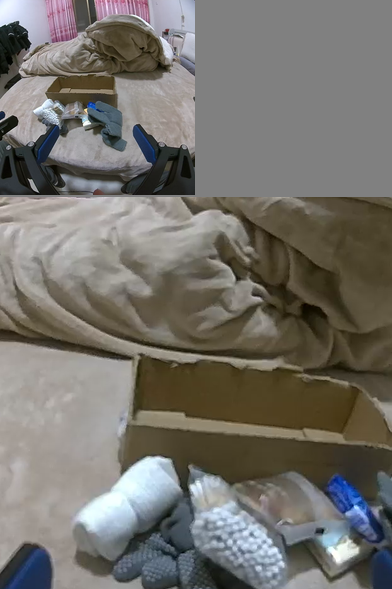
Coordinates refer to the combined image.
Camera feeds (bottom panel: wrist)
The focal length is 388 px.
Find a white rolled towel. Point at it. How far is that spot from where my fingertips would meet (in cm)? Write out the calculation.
Where the fingertips would meet: pixel (208, 542), depth: about 13.1 cm
White rolled towel: pixel (126, 512), depth: about 25.8 cm
Forward = object depth - fingertip depth = 25.8 - 13.1 = 12.7 cm
Right of the fingertips: about -5.6 cm
Down from the fingertips: about 1.4 cm
Distance = sqrt(forward^2 + right^2 + down^2) = sqrt(12.7^2 + (-5.6)^2 + 1.4^2) = 14.0 cm
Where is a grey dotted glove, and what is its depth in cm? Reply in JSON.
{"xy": [174, 575], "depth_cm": 25.9}
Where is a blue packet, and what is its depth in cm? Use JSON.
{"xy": [353, 504], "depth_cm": 28.9}
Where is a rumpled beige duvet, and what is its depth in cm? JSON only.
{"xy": [186, 266], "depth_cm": 47.9}
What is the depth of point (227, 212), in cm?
55.9
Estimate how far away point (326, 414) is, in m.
0.437
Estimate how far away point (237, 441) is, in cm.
29.7
